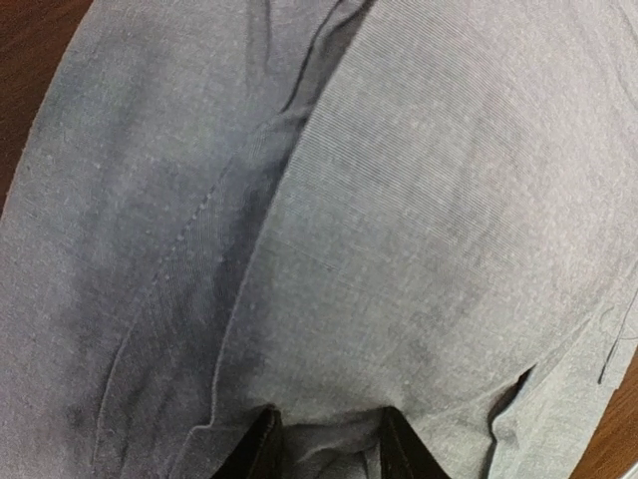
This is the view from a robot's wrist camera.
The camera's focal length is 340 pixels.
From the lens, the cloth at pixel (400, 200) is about 8 cm away.
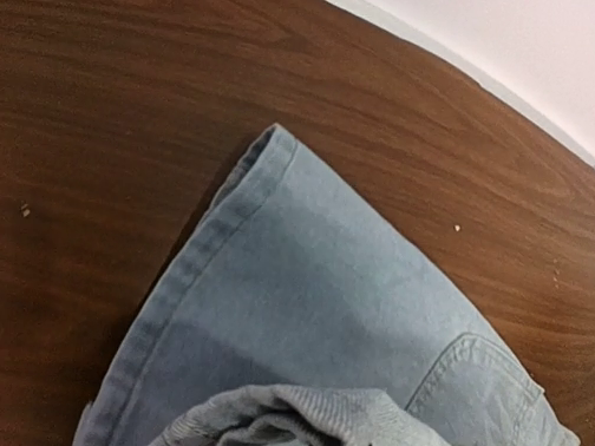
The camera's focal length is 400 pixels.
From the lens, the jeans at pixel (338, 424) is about 8 cm away.
